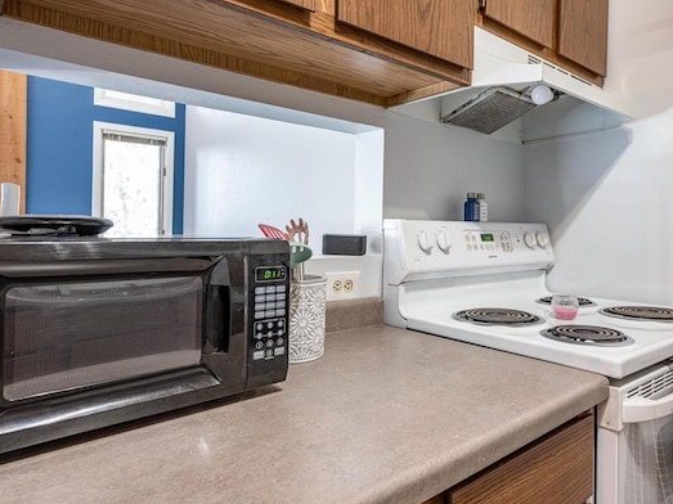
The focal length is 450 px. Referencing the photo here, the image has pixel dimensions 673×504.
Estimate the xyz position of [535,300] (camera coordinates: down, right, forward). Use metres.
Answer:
(0.19, 0.78, 1.69)

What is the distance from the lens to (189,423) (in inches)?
27.2

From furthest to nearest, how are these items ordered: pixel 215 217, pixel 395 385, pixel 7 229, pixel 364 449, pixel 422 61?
pixel 215 217
pixel 422 61
pixel 395 385
pixel 7 229
pixel 364 449

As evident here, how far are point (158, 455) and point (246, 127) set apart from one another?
290 cm

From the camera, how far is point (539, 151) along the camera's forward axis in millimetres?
1889

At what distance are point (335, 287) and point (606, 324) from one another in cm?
78

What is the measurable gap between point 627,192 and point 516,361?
104 cm

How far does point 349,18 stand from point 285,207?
1.73m

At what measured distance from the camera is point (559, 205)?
1.82m

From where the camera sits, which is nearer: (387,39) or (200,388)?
(200,388)

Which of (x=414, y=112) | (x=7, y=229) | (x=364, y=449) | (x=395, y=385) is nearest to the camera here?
(x=364, y=449)

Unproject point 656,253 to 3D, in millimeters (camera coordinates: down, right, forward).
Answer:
(7, 1142, 1517)

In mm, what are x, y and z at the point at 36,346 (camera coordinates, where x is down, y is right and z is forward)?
(120, -381, 597)

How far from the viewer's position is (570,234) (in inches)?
70.0

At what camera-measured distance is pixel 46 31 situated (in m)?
0.88

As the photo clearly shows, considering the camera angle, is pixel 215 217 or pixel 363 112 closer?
pixel 363 112

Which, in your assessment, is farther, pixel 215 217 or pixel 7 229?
pixel 215 217

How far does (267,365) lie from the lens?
0.79 metres

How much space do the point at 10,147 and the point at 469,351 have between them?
3515 millimetres

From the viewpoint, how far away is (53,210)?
3512mm

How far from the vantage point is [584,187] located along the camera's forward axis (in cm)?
173

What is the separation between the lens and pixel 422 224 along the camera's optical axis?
4.56 ft

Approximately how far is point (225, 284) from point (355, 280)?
646mm
